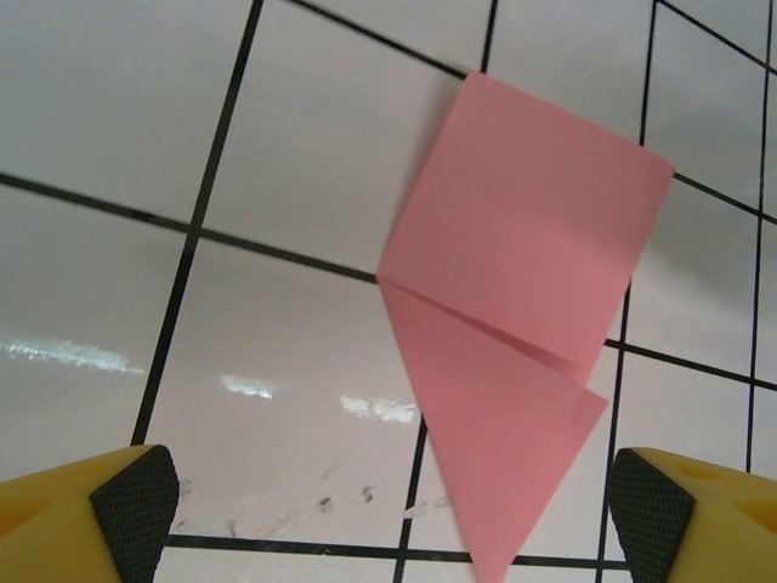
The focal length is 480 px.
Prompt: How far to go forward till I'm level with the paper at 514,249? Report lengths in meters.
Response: around 0.122 meters

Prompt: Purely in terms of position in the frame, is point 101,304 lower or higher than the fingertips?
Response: higher

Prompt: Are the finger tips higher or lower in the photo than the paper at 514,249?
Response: lower

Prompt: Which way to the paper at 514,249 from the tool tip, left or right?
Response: right

